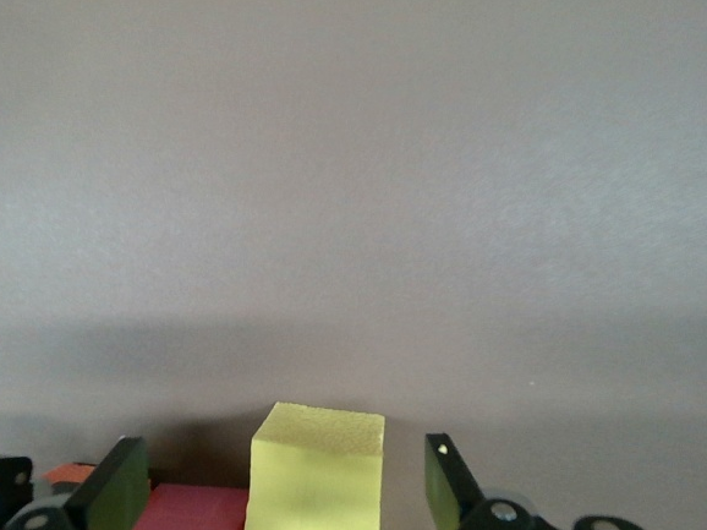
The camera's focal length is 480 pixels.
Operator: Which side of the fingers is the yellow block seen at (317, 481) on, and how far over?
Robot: Right: 0.4 inches.
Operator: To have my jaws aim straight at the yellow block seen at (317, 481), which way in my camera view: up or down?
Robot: Down.
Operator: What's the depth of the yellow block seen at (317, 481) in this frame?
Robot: Approximately 7.7 inches.
